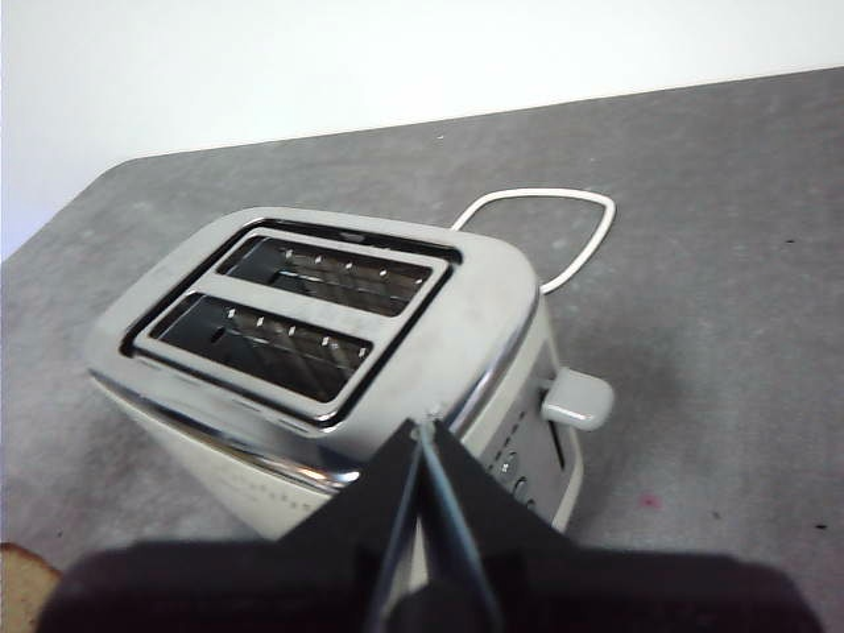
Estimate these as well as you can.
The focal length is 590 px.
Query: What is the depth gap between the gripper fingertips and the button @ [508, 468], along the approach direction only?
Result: 4.3 inches
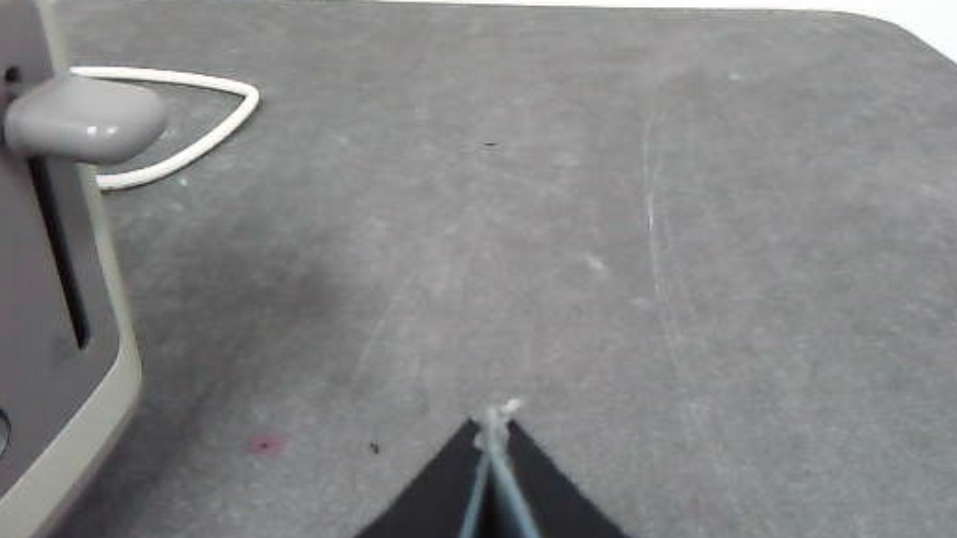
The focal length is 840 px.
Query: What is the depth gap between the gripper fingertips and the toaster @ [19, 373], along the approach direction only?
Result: 2.7 inches
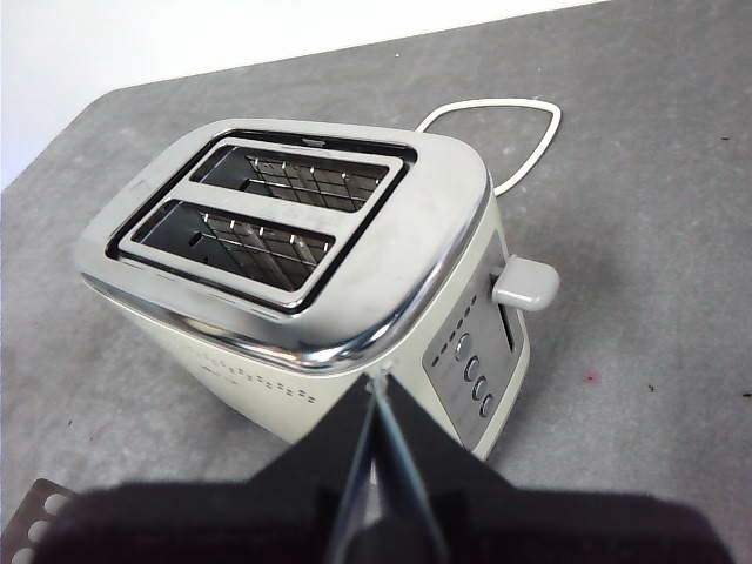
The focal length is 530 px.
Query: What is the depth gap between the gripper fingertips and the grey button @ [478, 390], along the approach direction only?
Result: 5.2 inches
